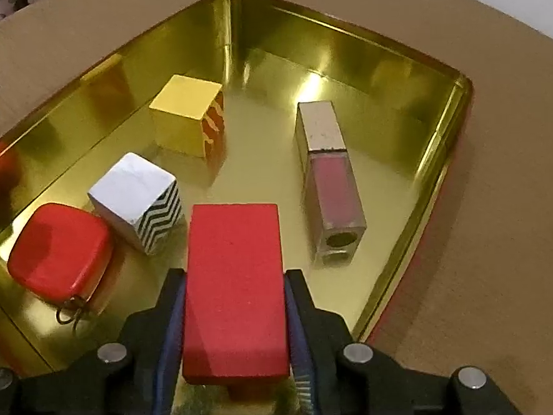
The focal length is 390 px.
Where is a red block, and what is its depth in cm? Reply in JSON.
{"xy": [234, 296], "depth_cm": 10.6}
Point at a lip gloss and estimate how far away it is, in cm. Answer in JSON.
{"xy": [335, 217], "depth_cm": 17.2}
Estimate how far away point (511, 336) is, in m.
0.143
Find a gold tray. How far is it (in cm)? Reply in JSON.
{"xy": [276, 54], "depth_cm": 28.2}
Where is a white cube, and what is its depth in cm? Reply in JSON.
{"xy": [137, 197], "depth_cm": 16.9}
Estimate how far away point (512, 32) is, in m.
0.358
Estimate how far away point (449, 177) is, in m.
0.214
